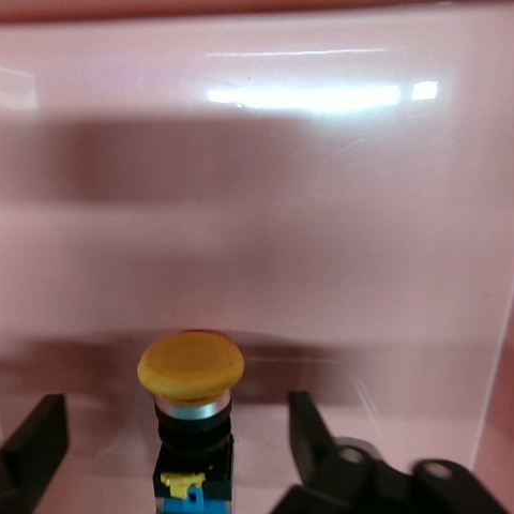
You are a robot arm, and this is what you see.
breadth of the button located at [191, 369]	41mm
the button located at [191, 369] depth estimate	154mm
